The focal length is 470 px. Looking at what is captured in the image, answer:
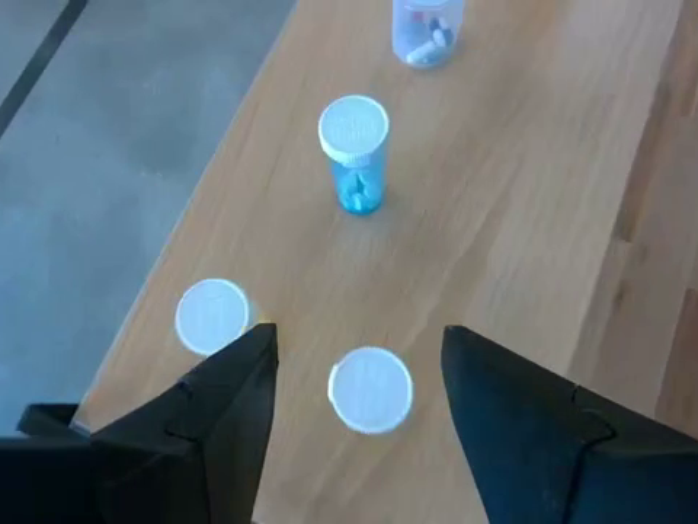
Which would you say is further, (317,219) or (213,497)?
(317,219)

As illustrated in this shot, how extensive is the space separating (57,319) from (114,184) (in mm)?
409

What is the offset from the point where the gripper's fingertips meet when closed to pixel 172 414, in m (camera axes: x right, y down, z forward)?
(-0.029, 0.001, -0.047)

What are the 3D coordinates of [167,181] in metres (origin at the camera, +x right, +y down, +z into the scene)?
(-0.514, -0.229, 1.313)

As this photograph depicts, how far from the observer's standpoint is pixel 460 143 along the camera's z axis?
23.7cm

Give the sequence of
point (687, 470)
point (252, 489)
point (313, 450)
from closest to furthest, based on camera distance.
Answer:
point (687, 470) < point (252, 489) < point (313, 450)

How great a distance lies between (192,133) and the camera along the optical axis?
53.06 inches

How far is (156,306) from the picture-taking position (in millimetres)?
226

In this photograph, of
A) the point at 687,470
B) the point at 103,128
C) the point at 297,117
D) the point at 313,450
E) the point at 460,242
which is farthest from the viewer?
the point at 103,128

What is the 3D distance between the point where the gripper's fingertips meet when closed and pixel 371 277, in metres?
0.113

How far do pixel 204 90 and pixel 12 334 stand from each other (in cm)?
87.3

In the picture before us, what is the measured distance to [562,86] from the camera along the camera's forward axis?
242mm

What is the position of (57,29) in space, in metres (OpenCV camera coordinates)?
(-0.971, -0.773, 1.513)

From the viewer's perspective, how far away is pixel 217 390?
7.1cm

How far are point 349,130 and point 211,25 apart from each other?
1517 millimetres

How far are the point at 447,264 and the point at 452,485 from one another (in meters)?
0.095

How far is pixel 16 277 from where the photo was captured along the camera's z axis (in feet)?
4.187

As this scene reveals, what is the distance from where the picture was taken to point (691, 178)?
0.374 metres

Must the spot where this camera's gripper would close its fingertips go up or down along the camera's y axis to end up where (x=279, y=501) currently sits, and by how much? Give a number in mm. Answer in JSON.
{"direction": "down", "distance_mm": 82}

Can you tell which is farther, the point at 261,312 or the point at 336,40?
the point at 336,40

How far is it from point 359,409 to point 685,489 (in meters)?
0.102

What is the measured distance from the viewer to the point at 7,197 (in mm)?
1351

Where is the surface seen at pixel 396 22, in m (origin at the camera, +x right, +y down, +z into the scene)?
(0.023, -0.120, 0.237)

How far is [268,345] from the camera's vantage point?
0.091 meters

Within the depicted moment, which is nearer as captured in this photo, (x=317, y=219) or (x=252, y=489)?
(x=252, y=489)

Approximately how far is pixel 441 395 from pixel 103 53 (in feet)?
5.489

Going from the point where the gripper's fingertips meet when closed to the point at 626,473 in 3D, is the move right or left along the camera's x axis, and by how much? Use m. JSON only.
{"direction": "right", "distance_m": 0.027}
